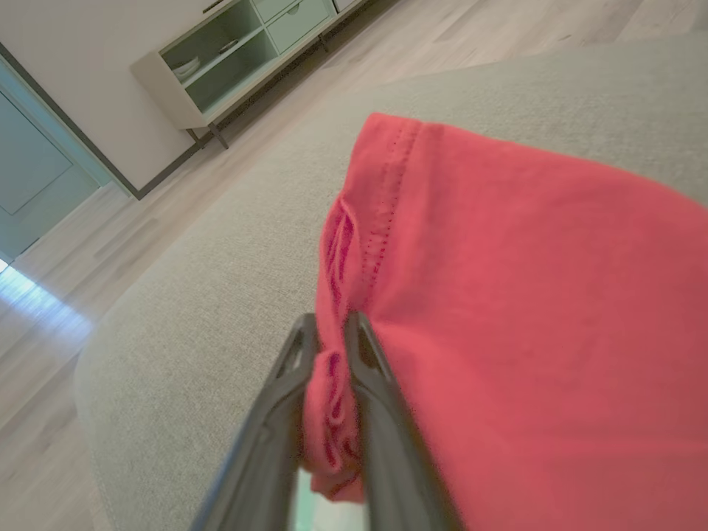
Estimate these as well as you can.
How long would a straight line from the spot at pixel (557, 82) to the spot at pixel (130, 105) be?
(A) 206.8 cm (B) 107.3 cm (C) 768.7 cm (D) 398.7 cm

(A) 206.8 cm

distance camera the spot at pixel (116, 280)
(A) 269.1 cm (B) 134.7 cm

(B) 134.7 cm

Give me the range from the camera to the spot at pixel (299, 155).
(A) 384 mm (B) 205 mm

(A) 384 mm

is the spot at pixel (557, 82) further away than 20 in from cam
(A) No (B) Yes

(A) No

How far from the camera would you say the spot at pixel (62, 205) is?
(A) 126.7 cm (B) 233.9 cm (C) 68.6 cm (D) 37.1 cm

(B) 233.9 cm

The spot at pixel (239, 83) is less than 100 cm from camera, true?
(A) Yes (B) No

(B) No

